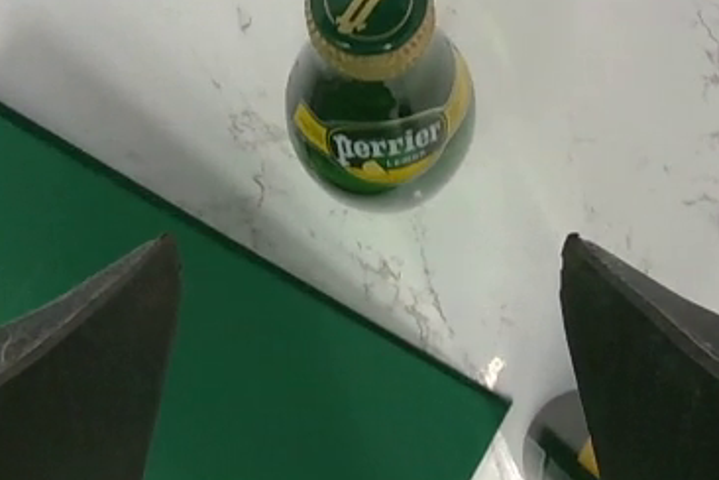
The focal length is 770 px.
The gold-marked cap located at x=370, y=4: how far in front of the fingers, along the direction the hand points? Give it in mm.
47
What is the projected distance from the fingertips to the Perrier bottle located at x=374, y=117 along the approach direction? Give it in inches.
2.3
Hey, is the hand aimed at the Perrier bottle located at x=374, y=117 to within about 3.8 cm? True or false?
True.
